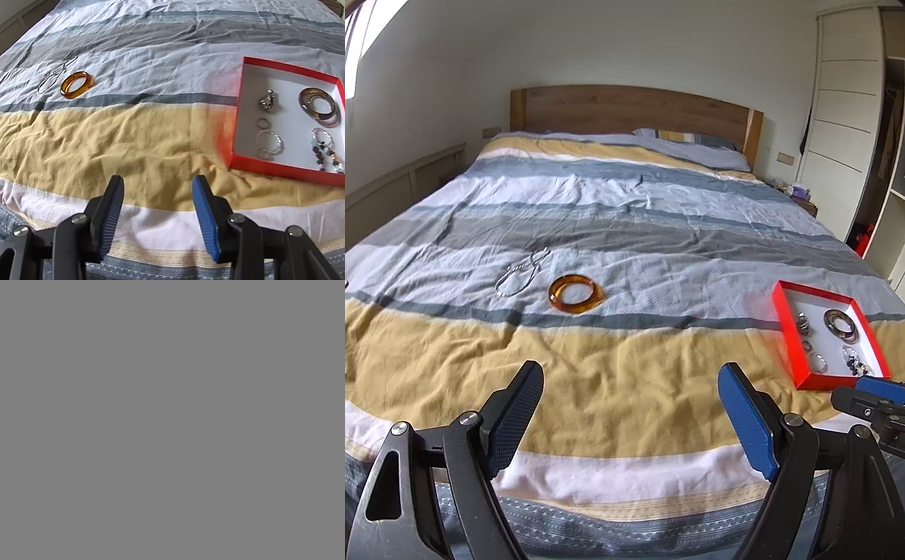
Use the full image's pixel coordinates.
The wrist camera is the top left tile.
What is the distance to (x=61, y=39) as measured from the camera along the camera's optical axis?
58.4 cm

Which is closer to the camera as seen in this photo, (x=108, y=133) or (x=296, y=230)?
(x=296, y=230)

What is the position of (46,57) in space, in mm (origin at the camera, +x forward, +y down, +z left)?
(514, -260, 400)

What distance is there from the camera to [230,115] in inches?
12.00

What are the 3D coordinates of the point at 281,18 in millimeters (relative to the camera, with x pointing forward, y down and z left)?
(513, -395, -377)

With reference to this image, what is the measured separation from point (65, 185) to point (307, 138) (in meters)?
0.373

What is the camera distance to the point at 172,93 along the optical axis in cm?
34.8

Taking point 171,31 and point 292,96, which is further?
point 171,31

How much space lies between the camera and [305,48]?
385mm

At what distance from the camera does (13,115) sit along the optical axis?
1.230 feet

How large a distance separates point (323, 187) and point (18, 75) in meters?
0.794

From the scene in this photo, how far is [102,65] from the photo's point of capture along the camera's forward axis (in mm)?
429

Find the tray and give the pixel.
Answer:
(237,132)

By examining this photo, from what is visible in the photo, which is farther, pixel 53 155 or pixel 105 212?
pixel 53 155

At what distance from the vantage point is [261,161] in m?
0.223

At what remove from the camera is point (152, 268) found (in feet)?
0.618

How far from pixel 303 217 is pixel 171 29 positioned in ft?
1.730

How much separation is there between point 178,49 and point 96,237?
0.443m
